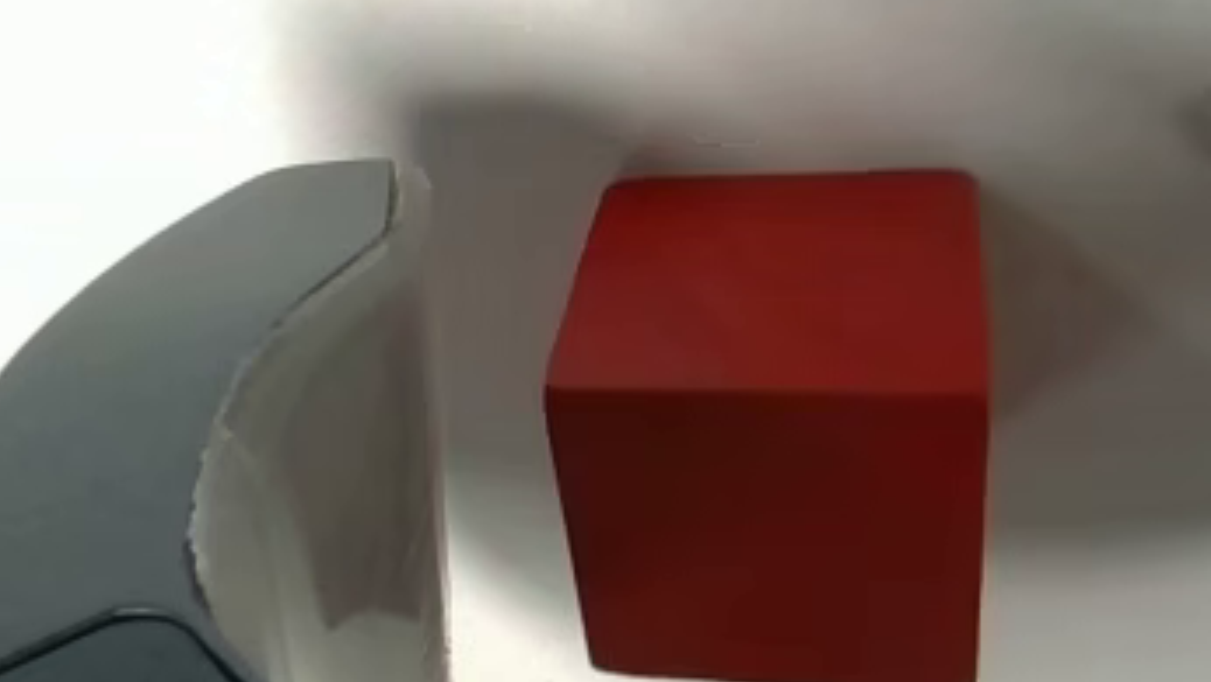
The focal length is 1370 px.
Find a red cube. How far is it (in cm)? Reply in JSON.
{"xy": [771, 424], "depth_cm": 11.9}
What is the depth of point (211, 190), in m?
0.176
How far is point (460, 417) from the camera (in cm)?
18.8
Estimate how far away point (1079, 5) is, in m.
0.133
